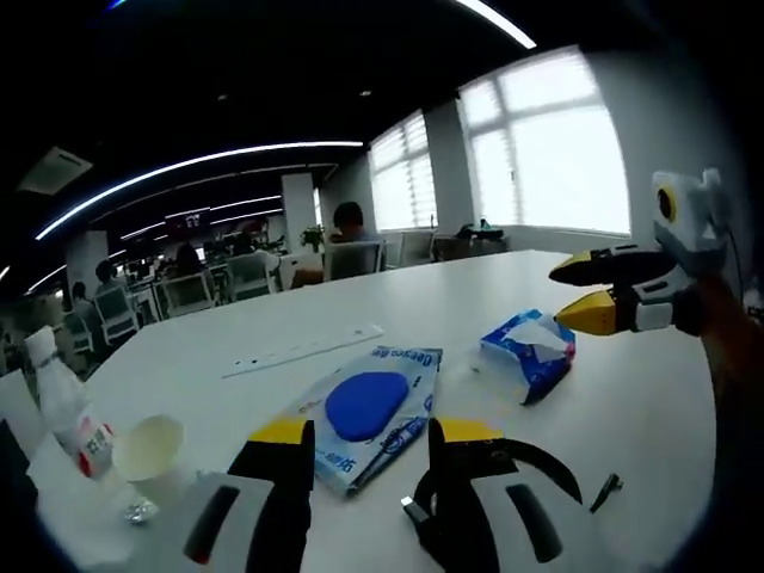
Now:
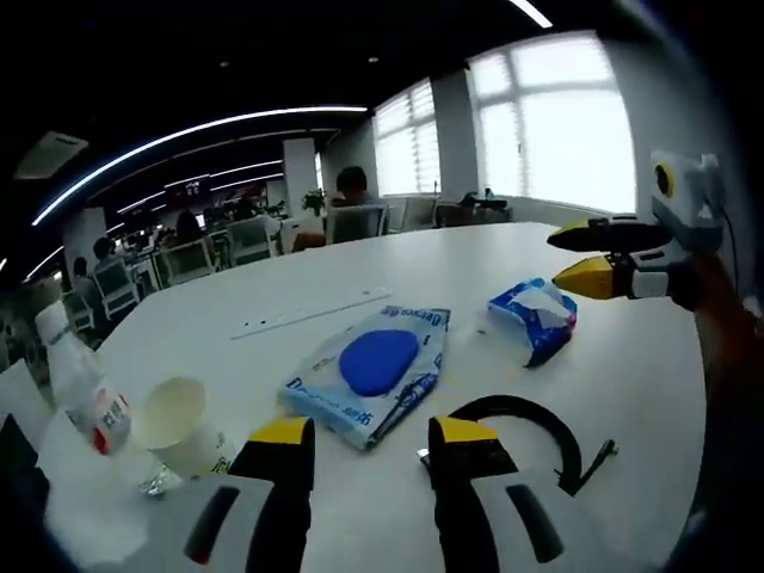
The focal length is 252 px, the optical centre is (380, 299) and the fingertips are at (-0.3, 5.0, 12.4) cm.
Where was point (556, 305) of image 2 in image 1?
[553, 337]
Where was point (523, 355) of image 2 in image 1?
[519, 392]
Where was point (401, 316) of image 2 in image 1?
[391, 358]
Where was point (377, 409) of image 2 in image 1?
[360, 456]
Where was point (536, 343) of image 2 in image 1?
[533, 378]
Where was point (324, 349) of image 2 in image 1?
[313, 391]
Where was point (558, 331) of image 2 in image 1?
[556, 363]
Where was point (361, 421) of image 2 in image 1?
[343, 468]
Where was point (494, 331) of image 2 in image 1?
[488, 369]
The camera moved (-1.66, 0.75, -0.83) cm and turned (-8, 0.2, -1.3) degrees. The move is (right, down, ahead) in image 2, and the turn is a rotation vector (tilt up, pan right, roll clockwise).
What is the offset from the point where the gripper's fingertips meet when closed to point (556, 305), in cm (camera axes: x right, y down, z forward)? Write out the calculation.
In image 1: (553, 337)
Lens distortion: too large to triangulate
Depth ≈ 25.4 cm
Right of the camera ≈ 21.6 cm
Down from the camera ≈ 0.6 cm
From the fingertips = (right, down, depth) - fingertips = (21.6, 0.6, 25.4) - (-0.3, 5.0, 12.4) = (21.9, -4.4, 13.0) cm
If I closed now, would that point be between the fingertips? no
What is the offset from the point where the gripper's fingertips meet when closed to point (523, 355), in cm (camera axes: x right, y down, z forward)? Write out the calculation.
In image 1: (519, 392)
Lens distortion: large, but it mostly cancels out here
Corrected for the turn = (519, 392) rotated by (8, -0.2, 1.3) degrees = (511, 357)
Parallax in x = 511 - 523 = -12 px
Pixels from centre = 511 - 380 = 131 px
Depth = (focal length · move right - pixels from centre · move ahead) / parallax = (252 · (-1.66) - 131 · (-0.83)) / (-12) = (-418.32 - (-108.73)) / (-12) = -309.59 / (-12) = 25.8 cm
Right of the camera ≈ 16.8 cm
Down from the camera ≈ 6.5 cm
From the fingertips = (right, down, depth) - fingertips = (16.8, 6.5, 25.8) - (-0.3, 5.0, 12.4) = (17.1, 1.5, 13.4) cm
If I closed now, would that point be between the fingertips? no
